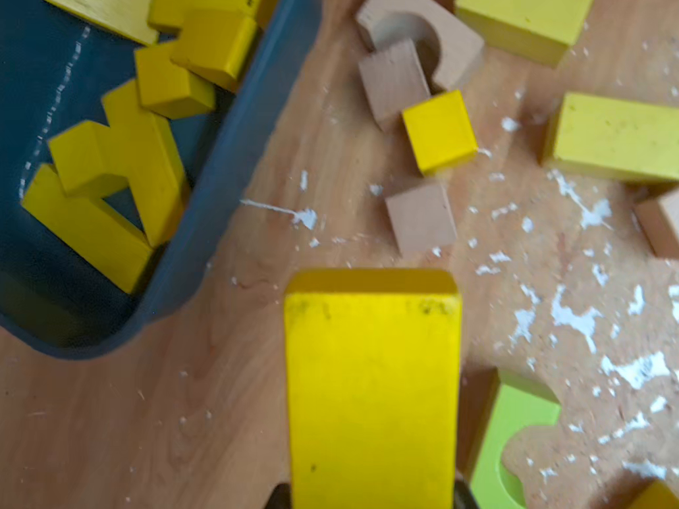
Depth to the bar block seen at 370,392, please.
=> 2.8 in.
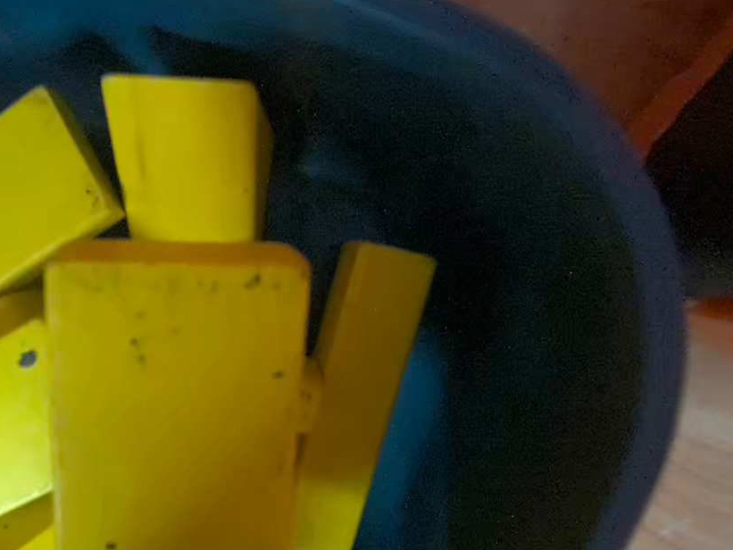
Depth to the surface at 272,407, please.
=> 2.8 in.
